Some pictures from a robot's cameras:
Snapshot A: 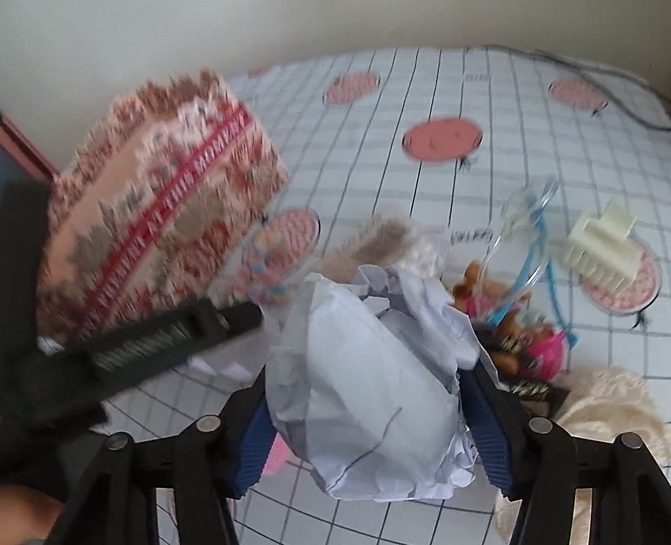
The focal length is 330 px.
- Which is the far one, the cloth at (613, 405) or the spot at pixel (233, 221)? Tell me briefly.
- The spot at pixel (233, 221) is the more distant one.
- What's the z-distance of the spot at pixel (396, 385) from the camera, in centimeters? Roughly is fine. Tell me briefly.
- About 8 centimetres from the camera.
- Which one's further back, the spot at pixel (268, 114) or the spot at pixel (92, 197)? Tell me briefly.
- The spot at pixel (268, 114) is deeper.
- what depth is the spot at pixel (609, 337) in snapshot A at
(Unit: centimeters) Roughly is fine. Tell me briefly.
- Its depth is about 15 centimetres.
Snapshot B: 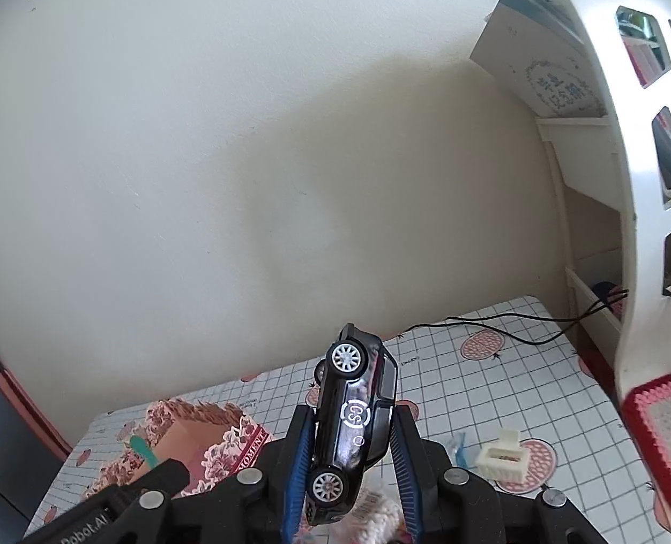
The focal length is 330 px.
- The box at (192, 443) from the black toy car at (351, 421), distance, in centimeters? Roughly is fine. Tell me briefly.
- It comes to 52 centimetres.
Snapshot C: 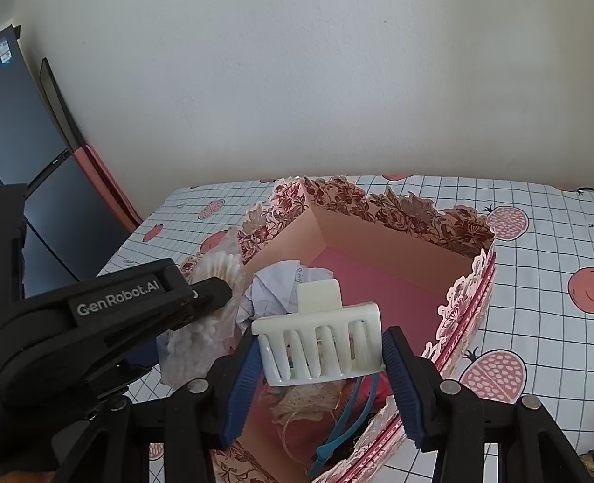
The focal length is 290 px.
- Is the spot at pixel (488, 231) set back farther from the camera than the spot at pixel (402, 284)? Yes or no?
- No.
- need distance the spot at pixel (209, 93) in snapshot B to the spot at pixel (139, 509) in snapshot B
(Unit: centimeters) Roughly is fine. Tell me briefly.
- Around 61 centimetres, point to point.
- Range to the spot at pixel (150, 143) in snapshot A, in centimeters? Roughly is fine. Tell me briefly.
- That's 19 centimetres.
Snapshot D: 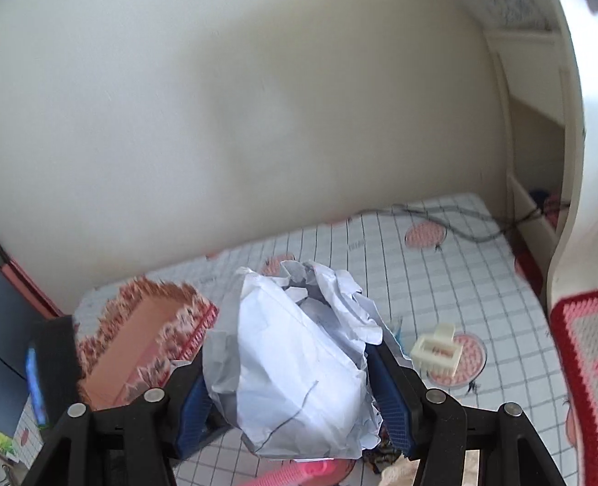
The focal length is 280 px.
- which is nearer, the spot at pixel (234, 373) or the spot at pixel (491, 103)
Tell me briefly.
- The nearer one is the spot at pixel (234, 373).
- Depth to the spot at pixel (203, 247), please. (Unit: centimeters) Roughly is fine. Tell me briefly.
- I'd estimate 70 centimetres.
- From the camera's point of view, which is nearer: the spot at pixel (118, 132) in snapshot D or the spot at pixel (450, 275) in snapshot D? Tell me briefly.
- I'd say the spot at pixel (450, 275) in snapshot D.
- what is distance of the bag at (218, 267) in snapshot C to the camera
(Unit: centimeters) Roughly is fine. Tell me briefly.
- It's 18 centimetres away.
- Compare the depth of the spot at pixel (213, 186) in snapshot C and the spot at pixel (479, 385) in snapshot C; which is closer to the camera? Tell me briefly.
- It's the spot at pixel (479, 385) in snapshot C.
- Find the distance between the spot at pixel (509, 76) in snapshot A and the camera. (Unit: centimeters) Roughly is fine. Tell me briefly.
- Around 28 centimetres.
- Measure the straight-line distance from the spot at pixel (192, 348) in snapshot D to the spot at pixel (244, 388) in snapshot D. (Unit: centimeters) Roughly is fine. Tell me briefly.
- That's roughly 27 centimetres.
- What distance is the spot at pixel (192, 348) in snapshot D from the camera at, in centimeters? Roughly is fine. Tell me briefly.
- Around 31 centimetres.
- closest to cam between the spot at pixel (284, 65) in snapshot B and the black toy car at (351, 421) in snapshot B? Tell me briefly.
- The black toy car at (351, 421) in snapshot B is nearer the lens.
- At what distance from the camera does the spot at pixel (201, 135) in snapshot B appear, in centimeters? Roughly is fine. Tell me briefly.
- 52 centimetres.
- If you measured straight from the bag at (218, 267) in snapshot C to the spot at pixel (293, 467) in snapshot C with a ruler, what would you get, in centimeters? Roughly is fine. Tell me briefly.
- I get 18 centimetres.
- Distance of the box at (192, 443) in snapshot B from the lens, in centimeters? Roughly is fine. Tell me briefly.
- Around 48 centimetres.
